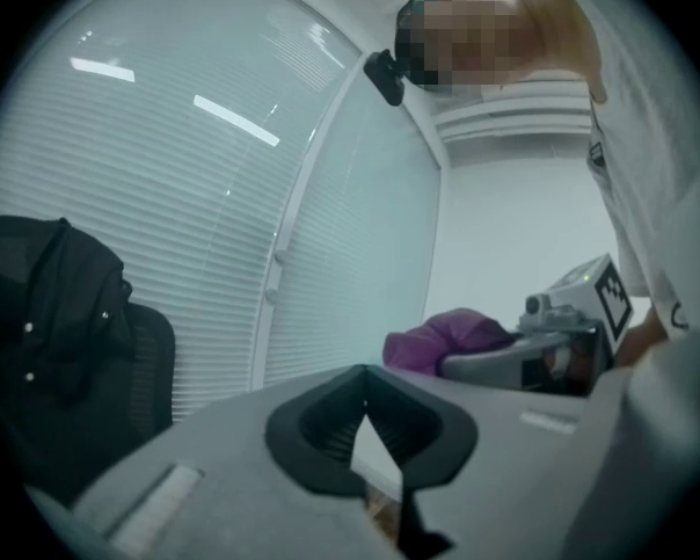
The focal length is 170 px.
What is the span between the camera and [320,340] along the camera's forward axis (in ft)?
2.003

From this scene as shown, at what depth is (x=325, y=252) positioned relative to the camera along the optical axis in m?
0.589

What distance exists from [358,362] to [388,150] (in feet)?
3.562

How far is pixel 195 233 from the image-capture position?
321mm

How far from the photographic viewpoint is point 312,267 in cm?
56.1

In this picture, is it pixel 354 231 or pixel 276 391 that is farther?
pixel 354 231

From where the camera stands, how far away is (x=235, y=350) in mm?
411

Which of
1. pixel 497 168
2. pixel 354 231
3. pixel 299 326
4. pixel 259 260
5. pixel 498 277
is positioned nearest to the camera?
pixel 259 260

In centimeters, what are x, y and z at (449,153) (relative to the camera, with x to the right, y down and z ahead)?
(106.7, -138.6, 149.8)

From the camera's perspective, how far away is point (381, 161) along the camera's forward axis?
0.754m

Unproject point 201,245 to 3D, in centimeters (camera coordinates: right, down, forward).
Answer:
(-34.7, -8.1, 33.5)

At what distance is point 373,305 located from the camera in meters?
0.810

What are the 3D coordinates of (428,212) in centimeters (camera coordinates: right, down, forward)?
(57.3, -49.8, 117.2)

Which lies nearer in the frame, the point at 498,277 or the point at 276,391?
the point at 276,391

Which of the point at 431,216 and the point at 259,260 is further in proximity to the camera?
the point at 431,216

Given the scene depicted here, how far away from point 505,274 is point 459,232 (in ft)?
1.682

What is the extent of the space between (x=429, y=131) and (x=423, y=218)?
0.834 meters

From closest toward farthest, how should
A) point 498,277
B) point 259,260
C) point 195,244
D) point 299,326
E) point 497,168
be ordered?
point 195,244 < point 259,260 < point 299,326 < point 498,277 < point 497,168

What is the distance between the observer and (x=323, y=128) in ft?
1.651

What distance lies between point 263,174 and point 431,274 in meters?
1.255

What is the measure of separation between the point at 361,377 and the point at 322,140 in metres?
0.685

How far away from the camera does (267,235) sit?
44.8 cm

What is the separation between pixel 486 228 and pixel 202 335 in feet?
5.839
